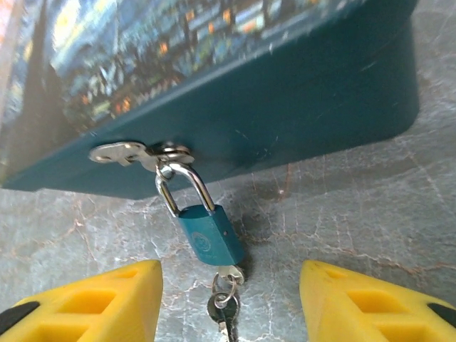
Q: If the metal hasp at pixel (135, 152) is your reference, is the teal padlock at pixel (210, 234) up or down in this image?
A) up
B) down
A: B
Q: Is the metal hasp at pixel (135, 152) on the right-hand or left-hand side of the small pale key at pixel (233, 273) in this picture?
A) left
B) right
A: A
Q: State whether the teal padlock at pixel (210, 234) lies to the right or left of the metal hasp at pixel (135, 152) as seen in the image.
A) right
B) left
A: A
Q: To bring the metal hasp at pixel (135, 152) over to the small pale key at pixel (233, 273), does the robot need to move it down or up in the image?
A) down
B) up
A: A
